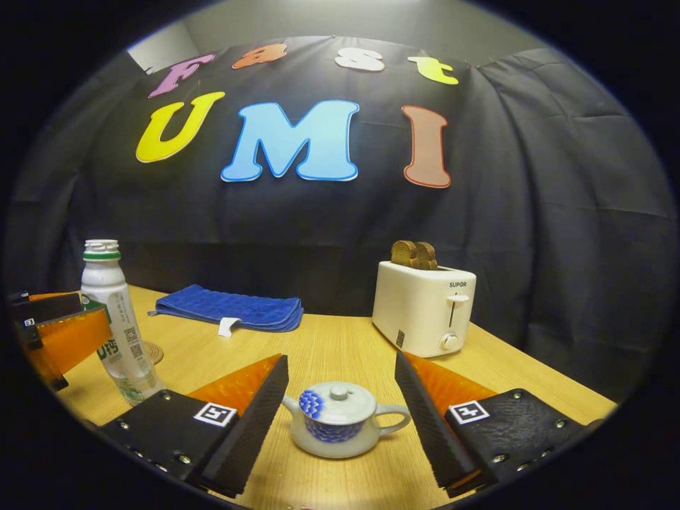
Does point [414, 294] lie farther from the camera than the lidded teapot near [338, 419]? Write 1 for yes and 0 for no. 1
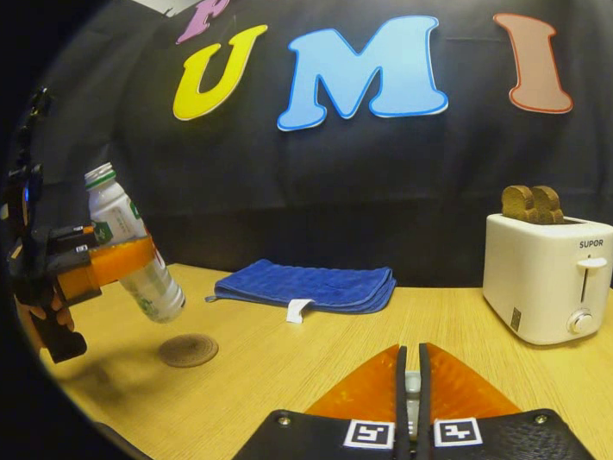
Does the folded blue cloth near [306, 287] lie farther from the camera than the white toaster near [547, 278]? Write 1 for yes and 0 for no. 1
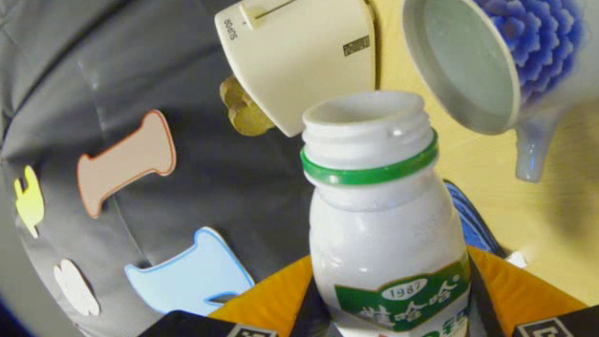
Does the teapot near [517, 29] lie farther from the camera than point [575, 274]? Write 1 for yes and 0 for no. 0
